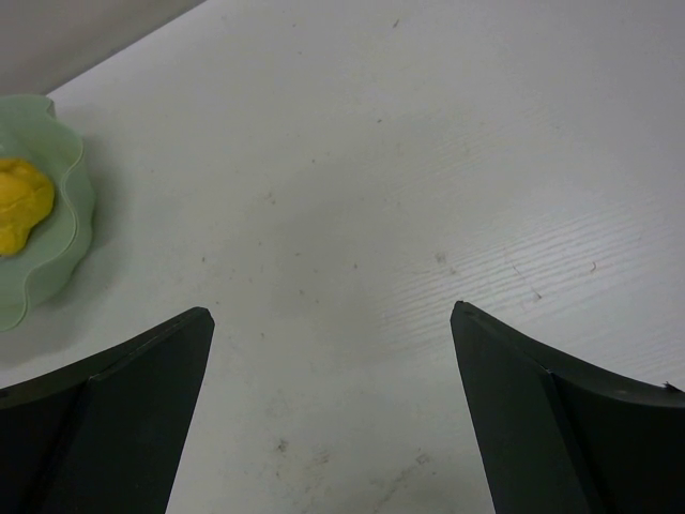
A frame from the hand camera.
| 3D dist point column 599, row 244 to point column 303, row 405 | 8.8 inches |
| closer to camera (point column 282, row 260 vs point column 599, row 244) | point column 599, row 244 |
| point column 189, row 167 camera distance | 14.8 inches |
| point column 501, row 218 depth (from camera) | 11.2 inches |
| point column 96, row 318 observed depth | 14.5 inches |
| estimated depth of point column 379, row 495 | 10.5 inches |
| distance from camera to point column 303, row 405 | 11.6 inches |
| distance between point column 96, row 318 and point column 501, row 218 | 13.6 inches |
